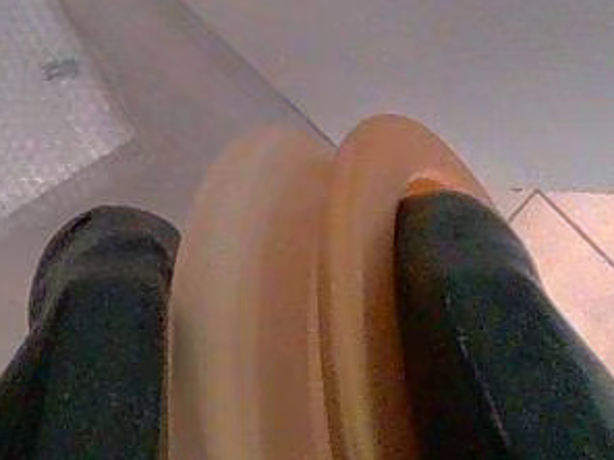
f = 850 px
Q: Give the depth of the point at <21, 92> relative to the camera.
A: Around 56.9 centimetres.
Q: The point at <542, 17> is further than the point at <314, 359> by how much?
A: 19.2 centimetres farther.
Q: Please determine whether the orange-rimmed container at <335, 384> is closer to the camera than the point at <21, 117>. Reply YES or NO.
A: YES.
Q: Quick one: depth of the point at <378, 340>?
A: The point at <378, 340> sits about 7.4 centimetres away.
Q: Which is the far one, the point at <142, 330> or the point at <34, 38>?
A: That would be the point at <34, 38>.
